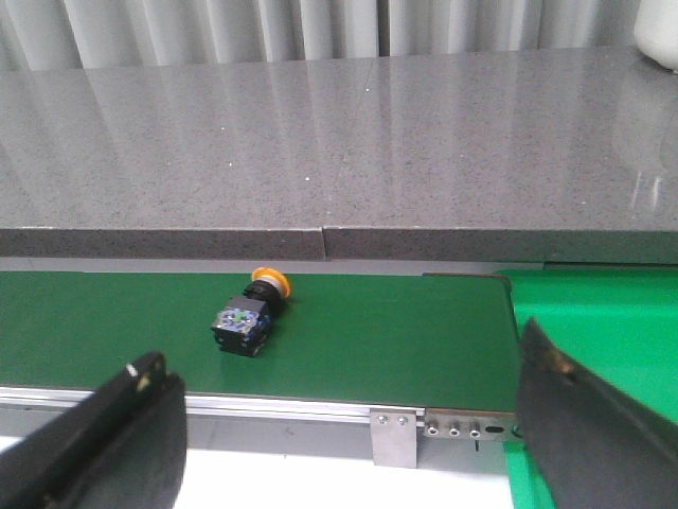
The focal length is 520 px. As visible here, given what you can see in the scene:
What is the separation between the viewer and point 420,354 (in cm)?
41.7

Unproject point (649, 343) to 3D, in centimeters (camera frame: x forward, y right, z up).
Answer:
(49.4, 29.5, -9.4)

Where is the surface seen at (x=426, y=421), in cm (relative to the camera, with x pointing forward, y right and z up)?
(37.5, 6.5, -12.8)

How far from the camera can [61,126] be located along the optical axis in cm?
84.6

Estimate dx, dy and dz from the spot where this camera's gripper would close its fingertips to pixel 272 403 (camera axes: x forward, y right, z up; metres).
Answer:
(0.275, -0.050, -0.089)

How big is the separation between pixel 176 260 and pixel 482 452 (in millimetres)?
365

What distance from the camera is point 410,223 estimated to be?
528mm

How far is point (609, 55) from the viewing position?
937mm

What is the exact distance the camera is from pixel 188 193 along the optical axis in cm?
62.1

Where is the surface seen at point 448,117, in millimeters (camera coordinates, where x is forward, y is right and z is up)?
(751, 162, 179)

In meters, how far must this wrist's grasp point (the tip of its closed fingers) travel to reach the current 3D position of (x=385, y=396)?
0.284

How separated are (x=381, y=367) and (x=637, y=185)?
1.153 feet

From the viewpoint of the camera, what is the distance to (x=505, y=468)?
40.7 centimetres

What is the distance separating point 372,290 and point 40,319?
0.308 meters

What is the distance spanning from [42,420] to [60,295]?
116mm

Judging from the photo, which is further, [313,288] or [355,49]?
[355,49]

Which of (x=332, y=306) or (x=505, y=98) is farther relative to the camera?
(x=505, y=98)

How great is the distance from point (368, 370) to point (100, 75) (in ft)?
3.144

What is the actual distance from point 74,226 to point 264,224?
0.701 ft

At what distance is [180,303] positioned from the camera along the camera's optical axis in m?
0.490

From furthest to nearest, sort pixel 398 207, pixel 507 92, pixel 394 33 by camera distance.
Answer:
pixel 394 33
pixel 507 92
pixel 398 207

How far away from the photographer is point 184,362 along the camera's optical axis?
0.431m

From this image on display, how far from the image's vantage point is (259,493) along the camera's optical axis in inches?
16.04

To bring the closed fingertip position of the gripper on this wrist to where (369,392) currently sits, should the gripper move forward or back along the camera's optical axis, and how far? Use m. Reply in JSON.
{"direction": "forward", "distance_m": 0.273}

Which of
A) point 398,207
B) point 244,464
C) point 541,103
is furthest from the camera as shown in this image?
point 541,103

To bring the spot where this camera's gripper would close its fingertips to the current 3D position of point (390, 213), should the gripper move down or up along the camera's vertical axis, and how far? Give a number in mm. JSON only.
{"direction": "up", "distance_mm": 62}

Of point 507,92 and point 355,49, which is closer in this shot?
point 507,92
